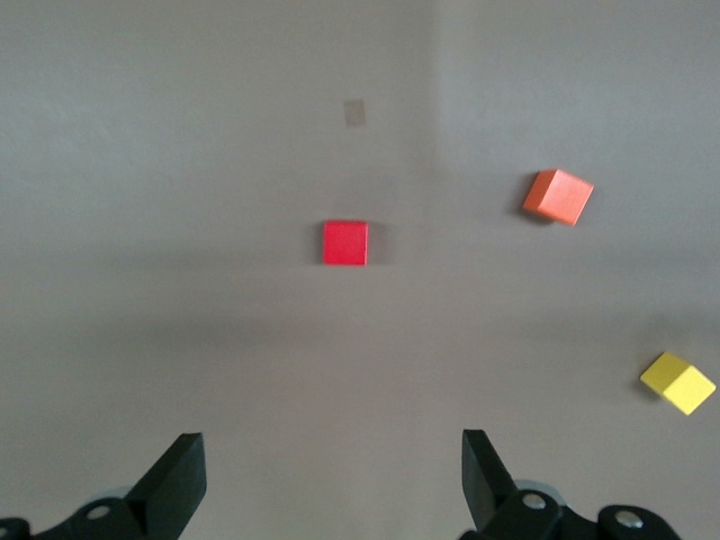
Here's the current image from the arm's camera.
Relative to the camera, the spot at column 404, row 169 sits at a depth of 526 millimeters.
A straight line from the spot at column 460, row 311 to the spot at column 326, row 404 would be 218 millimeters long.
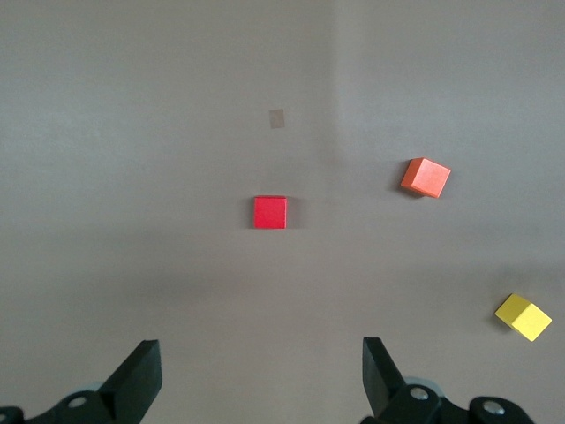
Relative to the camera, the spot at column 57, row 91 sits at a depth of 546 millimeters.
A straight line from the spot at column 140, row 291 to the spot at column 134, row 293 would be 11 millimeters long.
